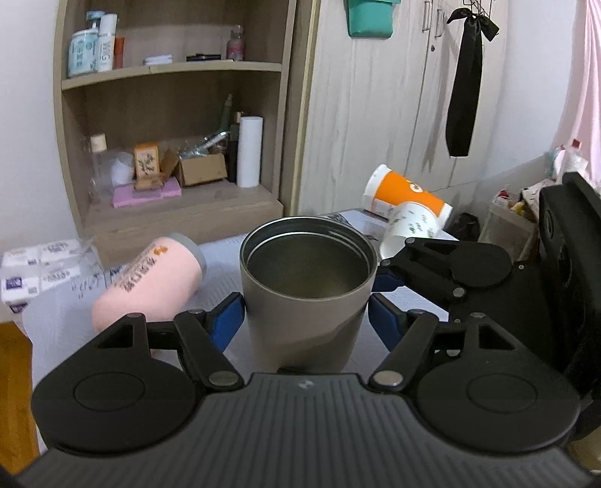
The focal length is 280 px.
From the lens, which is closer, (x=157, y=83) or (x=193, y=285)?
(x=193, y=285)

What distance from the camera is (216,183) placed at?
68.6 centimetres

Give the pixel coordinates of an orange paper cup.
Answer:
[406, 195]

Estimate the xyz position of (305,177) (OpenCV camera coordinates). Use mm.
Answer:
(4, -124, 625)

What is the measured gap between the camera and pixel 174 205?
577mm

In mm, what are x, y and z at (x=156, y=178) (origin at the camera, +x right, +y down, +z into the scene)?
(-360, -131, 606)

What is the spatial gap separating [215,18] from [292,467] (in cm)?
87.5

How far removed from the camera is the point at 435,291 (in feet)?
0.492

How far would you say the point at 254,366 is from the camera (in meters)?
0.198

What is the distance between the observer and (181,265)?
216 millimetres

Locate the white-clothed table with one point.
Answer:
[56, 319]

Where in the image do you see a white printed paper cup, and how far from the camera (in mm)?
(409, 229), 313 mm

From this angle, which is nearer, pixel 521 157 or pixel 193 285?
pixel 193 285

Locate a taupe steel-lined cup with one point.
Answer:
(306, 300)

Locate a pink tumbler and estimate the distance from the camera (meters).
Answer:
[150,278], 0.188 meters

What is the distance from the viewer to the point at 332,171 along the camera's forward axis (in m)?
0.658

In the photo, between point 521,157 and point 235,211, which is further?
point 521,157

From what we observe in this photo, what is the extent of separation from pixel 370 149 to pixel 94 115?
2.463ft

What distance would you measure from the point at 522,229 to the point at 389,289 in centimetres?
99.5

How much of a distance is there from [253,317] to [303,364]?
35 mm

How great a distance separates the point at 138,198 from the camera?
561 mm

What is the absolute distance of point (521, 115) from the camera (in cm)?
95.2
